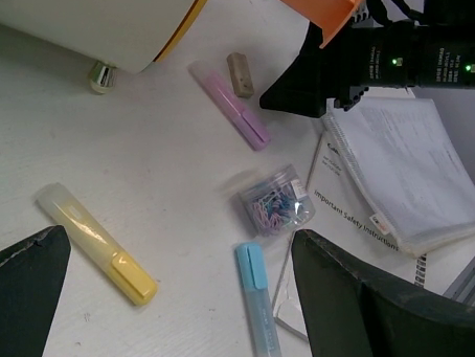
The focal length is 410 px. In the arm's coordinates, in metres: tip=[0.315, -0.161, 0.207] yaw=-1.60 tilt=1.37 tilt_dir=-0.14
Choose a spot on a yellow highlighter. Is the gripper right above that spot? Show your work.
Yellow highlighter: pixel (58, 202)
Spot straight below the gripper: (56, 313)
Offset right in the picture ≈ -0.013 m
Offset up in the picture ≈ 0.081 m
Picture right, in the arm's axes = (cos(yaw), sin(yaw)) = (cos(-1.60), sin(-1.60)) = (-0.029, -1.000)
Picture up, in the arm's axes = (-sin(yaw), cos(yaw)) = (1.000, -0.029)
Move = offset right * picture right + offset up * picture up = -0.013 * (-0.029, -1.000) + 0.081 * (1.000, -0.029) = (0.081, 0.011) m
Target = tip + move = (0.315, -0.161) + (0.081, 0.011) = (0.396, -0.150) m
Distance to move = sqrt(0.081^2 + 0.011^2) = 0.082 m
Lined up (within 0.02 m)? 0.082 >= 0.02, so no
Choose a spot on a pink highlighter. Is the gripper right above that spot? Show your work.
Pink highlighter: pixel (213, 83)
Spot straight below the gripper: (56, 313)
Offset right in the picture ≈ 0.125 m
Offset up in the picture ≈ 0.251 m
Picture right, in the arm's axes = (cos(yaw), sin(yaw)) = (cos(-1.60), sin(-1.60)) = (-0.029, -1.000)
Picture up, in the arm's axes = (-sin(yaw), cos(yaw)) = (1.000, -0.029)
Move = offset right * picture right + offset up * picture up = 0.125 * (-0.029, -1.000) + 0.251 * (1.000, -0.029) = (0.247, -0.132) m
Target = tip + move = (0.315, -0.161) + (0.247, -0.132) = (0.562, -0.293) m
Distance to move = sqrt(0.247^2 + (-0.132)^2) = 0.280 m
Lined up (within 0.02 m)? 0.280 >= 0.02, so no
